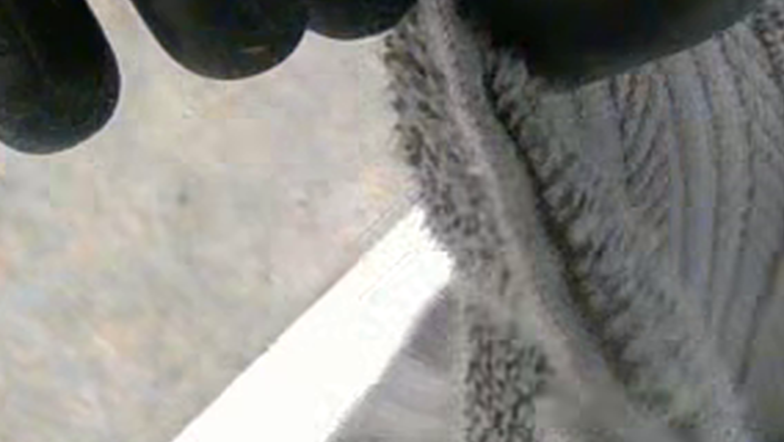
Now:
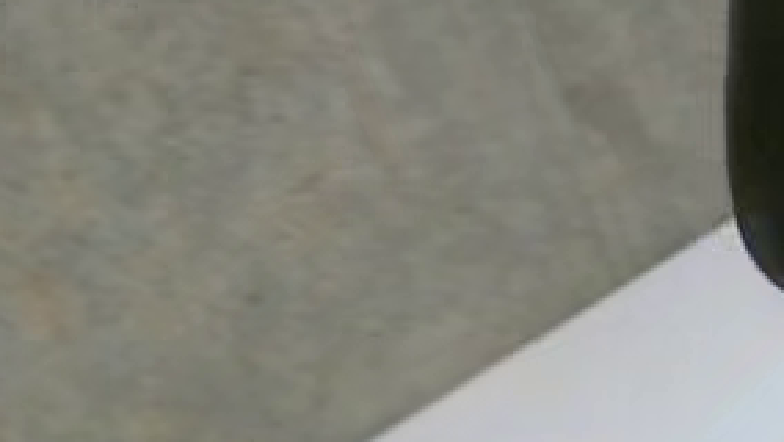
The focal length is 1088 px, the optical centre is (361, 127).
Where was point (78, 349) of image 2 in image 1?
[31, 283]
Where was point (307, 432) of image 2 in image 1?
[261, 308]
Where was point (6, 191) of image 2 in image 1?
out of view
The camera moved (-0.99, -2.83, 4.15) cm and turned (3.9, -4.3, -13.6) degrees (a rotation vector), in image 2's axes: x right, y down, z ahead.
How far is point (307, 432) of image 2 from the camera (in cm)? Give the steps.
Match in image 1: (261, 308)
Lens distortion: small
With the camera's turn undone = (261, 308) rotated by (-3.9, 4.3, 13.6) degrees = (293, 364)
Parallax in y = 364 − 432 = -68 px
Pixels from centre = 364 − 127 = 237 px
Depth = (focal length × move down − pixels from centre × move ahead) ÷ parallax = (1088 × (-2.83) − 237 × 4.15) ÷ (-68) = (-3079.04 − 983.55) ÷ (-68) = -4062.59 ÷ (-68) = 59.7 cm
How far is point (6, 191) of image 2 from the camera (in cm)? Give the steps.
Match in image 1: out of view, so can't triangulate
Depth by eye ≈ 54.3 cm
